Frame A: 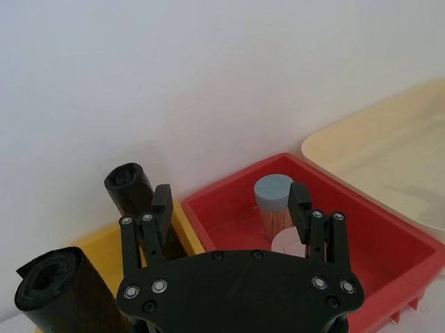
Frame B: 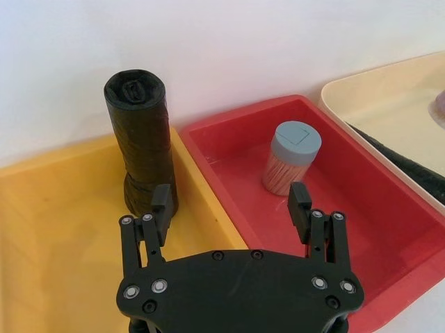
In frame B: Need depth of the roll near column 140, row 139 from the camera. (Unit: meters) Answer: 0.198
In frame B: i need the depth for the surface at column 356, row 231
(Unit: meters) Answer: 0.316
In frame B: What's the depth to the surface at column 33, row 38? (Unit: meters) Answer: 0.193
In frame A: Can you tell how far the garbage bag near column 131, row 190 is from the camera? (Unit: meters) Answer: 0.268
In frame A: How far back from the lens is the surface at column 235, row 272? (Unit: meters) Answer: 0.110
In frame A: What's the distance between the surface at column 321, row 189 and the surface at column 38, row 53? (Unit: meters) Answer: 0.350
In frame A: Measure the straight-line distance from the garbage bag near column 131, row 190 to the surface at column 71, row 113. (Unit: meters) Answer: 0.111
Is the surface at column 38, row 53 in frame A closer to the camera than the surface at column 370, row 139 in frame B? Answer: yes
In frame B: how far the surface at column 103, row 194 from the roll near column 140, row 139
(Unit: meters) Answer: 0.149
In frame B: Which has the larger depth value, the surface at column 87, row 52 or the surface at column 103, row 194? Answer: surface at column 103, row 194
